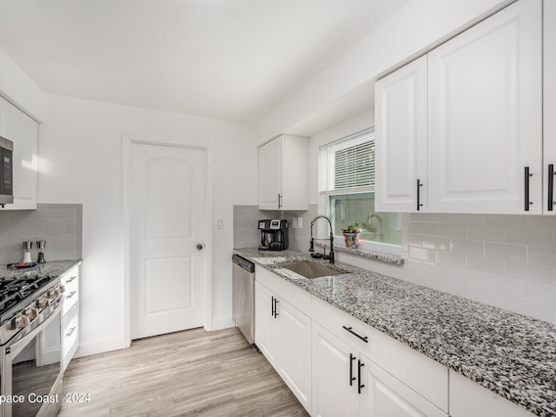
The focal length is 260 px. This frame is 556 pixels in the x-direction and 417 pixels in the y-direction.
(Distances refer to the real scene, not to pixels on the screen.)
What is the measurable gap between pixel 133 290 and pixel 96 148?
1.49m

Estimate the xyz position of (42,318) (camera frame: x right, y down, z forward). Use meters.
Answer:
(-1.36, 0.64, 1.43)

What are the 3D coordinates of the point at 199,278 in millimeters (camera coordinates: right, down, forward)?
(-923, 812, 2963)

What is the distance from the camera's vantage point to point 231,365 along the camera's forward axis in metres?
2.29

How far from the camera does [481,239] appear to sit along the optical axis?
139 centimetres

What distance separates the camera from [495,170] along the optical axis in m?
1.08

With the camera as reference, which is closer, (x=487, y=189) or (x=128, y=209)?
(x=487, y=189)

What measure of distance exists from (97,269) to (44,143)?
4.11 feet

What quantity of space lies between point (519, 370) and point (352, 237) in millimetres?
1466

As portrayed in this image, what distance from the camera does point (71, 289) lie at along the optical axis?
211cm

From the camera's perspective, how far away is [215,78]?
2082 mm

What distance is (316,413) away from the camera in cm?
155

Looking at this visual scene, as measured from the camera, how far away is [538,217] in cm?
120

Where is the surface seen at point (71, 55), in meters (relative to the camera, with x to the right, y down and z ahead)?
(-1.42, -1.05, 1.71)

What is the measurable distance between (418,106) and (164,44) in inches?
61.2

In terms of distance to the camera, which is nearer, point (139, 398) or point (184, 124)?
point (139, 398)

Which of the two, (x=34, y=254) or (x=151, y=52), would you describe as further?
(x=34, y=254)

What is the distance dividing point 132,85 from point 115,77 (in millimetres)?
153

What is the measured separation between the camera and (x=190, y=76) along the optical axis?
204 centimetres

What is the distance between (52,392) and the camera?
1543 millimetres

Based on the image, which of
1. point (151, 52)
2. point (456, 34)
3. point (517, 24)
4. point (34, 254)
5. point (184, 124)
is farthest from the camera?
point (184, 124)

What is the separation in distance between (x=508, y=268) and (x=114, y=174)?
10.0ft

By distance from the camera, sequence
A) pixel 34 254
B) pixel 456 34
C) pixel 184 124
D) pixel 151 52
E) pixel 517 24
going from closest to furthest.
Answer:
1. pixel 517 24
2. pixel 456 34
3. pixel 151 52
4. pixel 34 254
5. pixel 184 124
